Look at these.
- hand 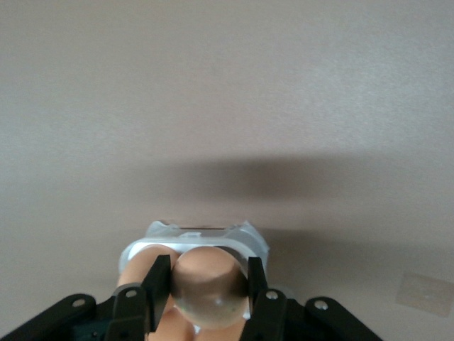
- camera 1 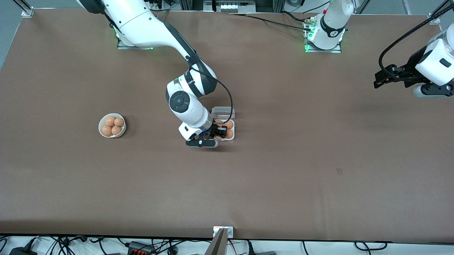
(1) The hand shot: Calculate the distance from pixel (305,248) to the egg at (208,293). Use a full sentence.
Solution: The distance separating pixel (305,248) and the egg at (208,293) is roughly 8.4 centimeters.
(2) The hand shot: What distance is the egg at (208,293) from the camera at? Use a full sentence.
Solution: In camera coordinates, the egg at (208,293) has a depth of 13.6 centimeters.
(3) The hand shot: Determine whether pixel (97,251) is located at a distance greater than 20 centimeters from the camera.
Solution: Yes.
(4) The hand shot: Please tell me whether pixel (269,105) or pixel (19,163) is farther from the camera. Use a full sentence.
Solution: For pixel (269,105) versus pixel (19,163), the deeper object is pixel (19,163).
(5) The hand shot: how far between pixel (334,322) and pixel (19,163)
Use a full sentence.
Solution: From pixel (334,322) to pixel (19,163) it is 29.2 centimeters.
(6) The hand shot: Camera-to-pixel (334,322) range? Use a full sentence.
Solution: From the lens, pixel (334,322) is about 9.7 centimeters away.
